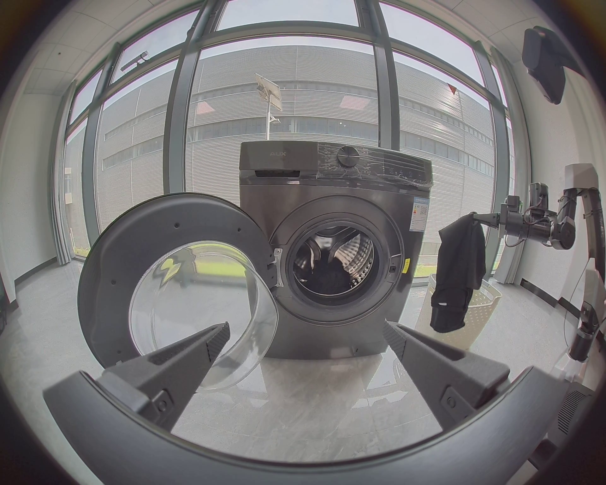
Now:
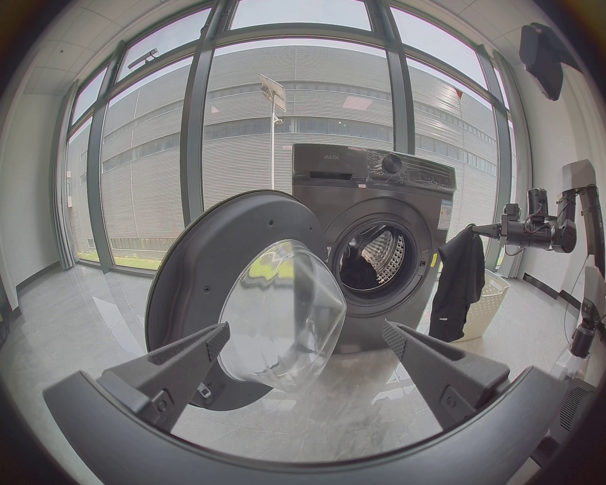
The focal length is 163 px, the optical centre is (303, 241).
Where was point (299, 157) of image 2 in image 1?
[245, 155]
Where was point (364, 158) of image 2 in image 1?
[315, 153]
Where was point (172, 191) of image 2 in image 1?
[157, 191]
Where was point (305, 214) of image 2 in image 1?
[229, 215]
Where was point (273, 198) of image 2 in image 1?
[183, 200]
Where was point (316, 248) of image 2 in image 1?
[250, 249]
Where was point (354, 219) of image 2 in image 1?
[307, 219]
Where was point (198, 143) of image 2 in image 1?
[181, 143]
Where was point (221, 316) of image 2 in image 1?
[132, 306]
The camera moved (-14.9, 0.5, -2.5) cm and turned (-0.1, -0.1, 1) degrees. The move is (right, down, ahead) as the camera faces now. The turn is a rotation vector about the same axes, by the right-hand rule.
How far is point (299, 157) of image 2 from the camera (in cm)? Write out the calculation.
Same point in image 1: (245, 155)
Lens distortion: too large to triangulate
Depth ≈ 42.4 cm
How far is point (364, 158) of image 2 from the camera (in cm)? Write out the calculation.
Same point in image 1: (315, 153)
Lens distortion: too large to triangulate
Depth ≈ 42.3 cm
